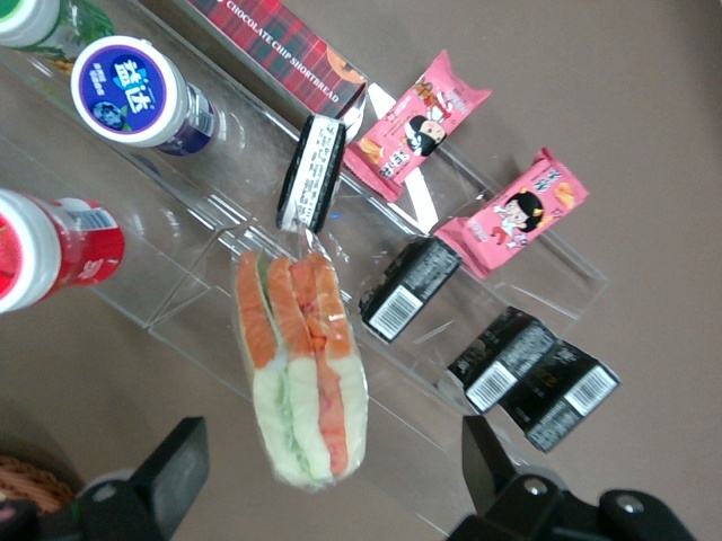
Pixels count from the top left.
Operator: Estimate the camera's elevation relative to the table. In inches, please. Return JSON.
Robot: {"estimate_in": 16.4}
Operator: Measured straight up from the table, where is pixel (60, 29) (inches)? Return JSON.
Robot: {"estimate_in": 5.7}
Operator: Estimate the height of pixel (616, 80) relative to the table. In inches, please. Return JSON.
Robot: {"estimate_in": 0.0}
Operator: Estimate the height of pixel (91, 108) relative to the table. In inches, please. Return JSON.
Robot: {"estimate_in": 6.7}
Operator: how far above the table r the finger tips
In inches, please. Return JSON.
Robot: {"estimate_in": 10.6}
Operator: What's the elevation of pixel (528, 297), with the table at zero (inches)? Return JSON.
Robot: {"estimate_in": 0.0}
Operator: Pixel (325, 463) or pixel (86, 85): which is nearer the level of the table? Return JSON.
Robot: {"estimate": "pixel (86, 85)"}
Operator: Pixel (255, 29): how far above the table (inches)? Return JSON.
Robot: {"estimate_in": 4.4}
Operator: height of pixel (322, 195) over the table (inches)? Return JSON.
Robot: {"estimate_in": 5.6}
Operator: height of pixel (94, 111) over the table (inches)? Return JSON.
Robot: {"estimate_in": 6.6}
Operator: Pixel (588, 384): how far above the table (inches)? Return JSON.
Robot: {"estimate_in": 5.7}
